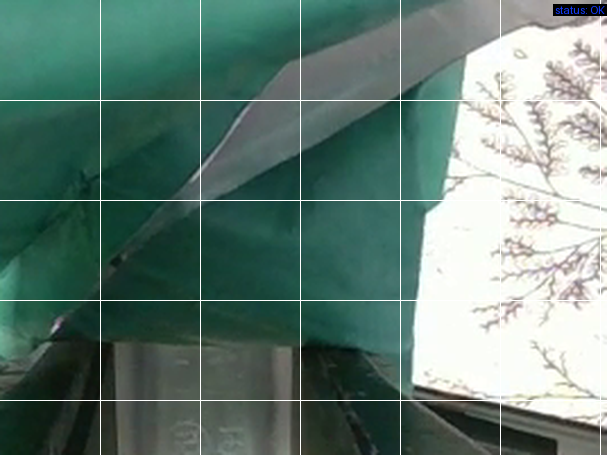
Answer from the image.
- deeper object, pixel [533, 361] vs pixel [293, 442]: pixel [533, 361]
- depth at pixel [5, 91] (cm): 6.8
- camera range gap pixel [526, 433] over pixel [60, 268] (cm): 25.5
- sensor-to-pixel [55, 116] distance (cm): 7.1
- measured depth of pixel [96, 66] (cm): 7.0
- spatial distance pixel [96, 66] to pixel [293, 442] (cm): 7.0
